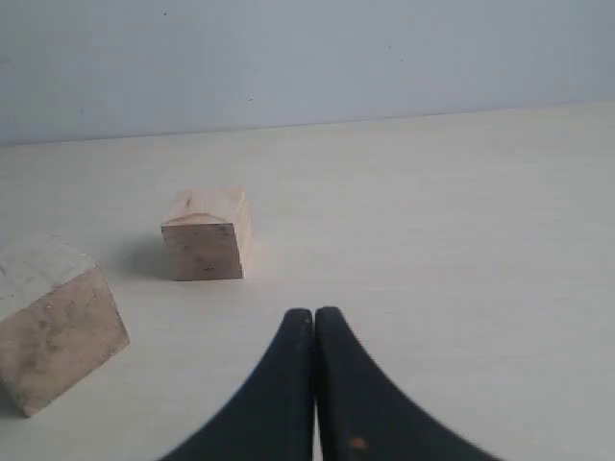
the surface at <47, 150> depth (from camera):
684 millimeters
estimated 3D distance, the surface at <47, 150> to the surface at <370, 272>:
526 millimeters
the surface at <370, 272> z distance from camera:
407 millimeters
